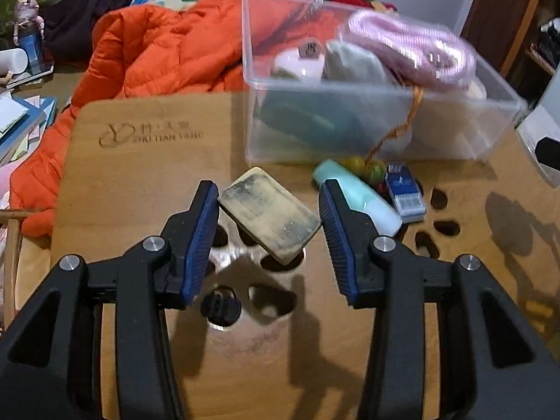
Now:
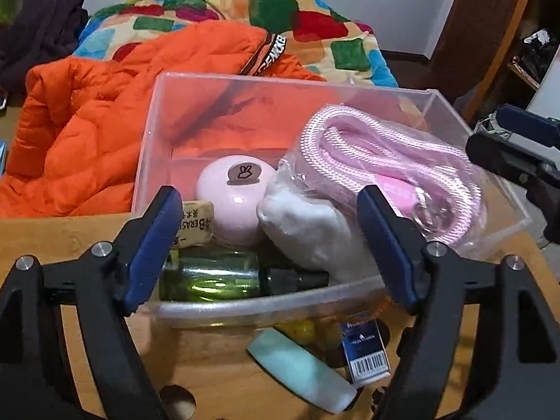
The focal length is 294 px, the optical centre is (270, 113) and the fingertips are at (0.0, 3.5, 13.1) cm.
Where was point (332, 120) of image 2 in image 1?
[367, 17]
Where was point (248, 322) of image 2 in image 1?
[311, 159]
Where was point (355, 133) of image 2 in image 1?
[384, 27]
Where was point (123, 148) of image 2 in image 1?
[203, 56]
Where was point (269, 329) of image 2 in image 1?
[328, 160]
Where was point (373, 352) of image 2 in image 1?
[412, 193]
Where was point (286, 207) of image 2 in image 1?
[343, 46]
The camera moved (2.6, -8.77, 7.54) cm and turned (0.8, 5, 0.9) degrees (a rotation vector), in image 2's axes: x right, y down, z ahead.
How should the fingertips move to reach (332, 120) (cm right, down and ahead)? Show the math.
In image 1: (367, 17)
Lens distortion: too large to triangulate
Depth ≈ 17.7 cm
Right of the camera = (x − centre x) × depth ÷ focal length = (332 − 270) × 17.7 ÷ 294 = 3.7 cm
Down from the camera = (y − centre y) × depth ÷ focal length = (120 − 113) × 17.7 ÷ 294 = 0.4 cm
From the fingertips = (right, down, depth) − fingertips = (3.7, 0.4, 17.7) − (0.0, 3.5, 13.1) = (3.7, -3.1, 4.6) cm
Would closing now pinch that exact spot? no
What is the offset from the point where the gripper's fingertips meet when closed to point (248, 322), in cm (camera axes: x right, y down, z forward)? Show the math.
In image 1: (311, 159)
Lens distortion: too large to triangulate
Depth ≈ 14.0 cm
Right of the camera ≈ -1.3 cm
Down from the camera ≈ 12.2 cm
From the fingertips = (right, down, depth) − fingertips = (-1.3, 12.2, 14.0) − (0.0, 3.5, 13.1) = (-1.3, 8.7, 0.9) cm
Would closing now pinch that exact spot? no
